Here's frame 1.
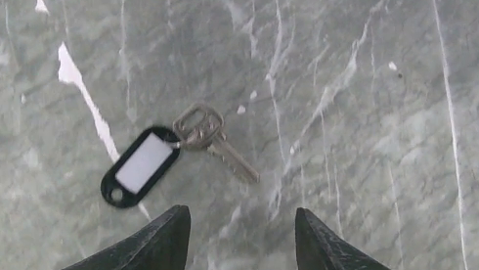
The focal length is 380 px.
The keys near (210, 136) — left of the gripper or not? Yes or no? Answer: Yes
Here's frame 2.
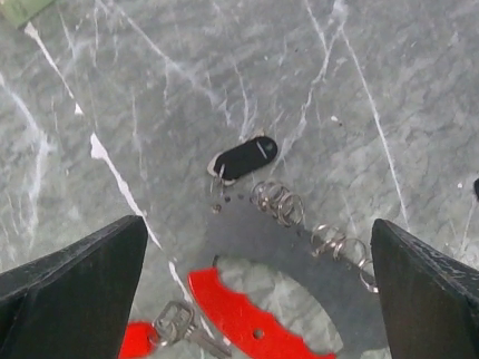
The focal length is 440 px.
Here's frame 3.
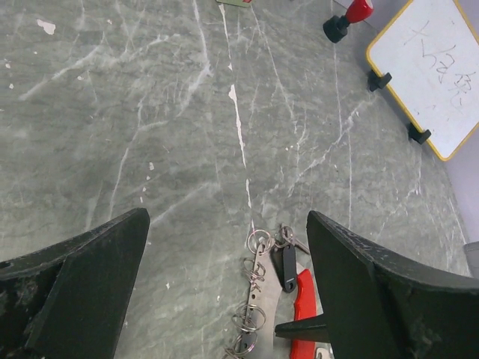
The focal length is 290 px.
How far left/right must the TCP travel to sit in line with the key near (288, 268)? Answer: Something like 4.8 centimeters to the right.
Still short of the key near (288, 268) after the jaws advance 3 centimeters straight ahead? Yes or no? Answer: Yes
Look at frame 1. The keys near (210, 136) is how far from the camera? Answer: It's 20.3 centimeters away.
